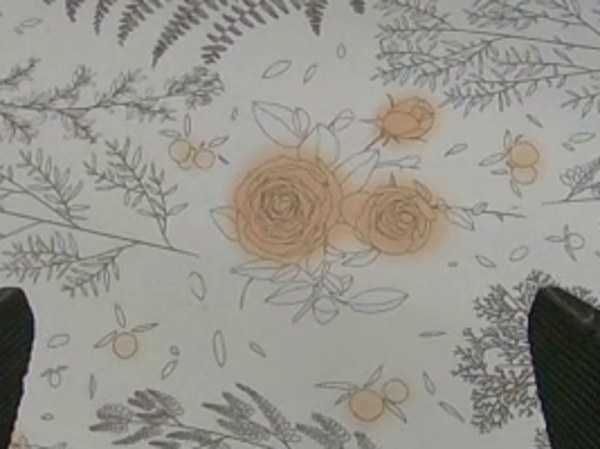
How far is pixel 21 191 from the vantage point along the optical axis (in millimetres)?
344

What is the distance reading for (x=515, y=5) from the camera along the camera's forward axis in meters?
0.341

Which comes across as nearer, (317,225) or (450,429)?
(450,429)

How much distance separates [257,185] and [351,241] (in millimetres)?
42

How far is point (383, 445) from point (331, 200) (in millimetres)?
89

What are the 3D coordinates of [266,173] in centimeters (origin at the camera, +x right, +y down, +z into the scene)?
(-1.3, -1.9, 33.3)

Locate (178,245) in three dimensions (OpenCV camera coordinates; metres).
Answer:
(-0.045, 0.008, 0.329)

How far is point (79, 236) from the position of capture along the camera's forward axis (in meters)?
0.335

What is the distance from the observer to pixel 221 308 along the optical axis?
12.59 inches

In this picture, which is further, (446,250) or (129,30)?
(129,30)

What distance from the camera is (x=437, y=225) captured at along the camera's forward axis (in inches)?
12.55

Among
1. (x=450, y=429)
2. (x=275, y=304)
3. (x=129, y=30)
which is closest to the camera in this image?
(x=450, y=429)

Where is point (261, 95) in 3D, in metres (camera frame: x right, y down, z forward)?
(-0.015, -0.051, 0.343)

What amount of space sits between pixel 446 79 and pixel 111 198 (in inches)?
5.35

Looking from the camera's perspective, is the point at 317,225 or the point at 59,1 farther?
the point at 59,1

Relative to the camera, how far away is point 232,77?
34.7cm

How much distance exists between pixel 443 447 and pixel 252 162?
12.4 centimetres

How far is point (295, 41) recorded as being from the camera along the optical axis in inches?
13.73

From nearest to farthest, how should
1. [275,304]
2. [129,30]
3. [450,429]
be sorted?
[450,429]
[275,304]
[129,30]

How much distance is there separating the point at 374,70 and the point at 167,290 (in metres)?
0.115

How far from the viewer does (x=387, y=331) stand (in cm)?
31.0

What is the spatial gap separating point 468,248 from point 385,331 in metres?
0.042

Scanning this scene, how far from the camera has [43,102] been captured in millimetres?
355
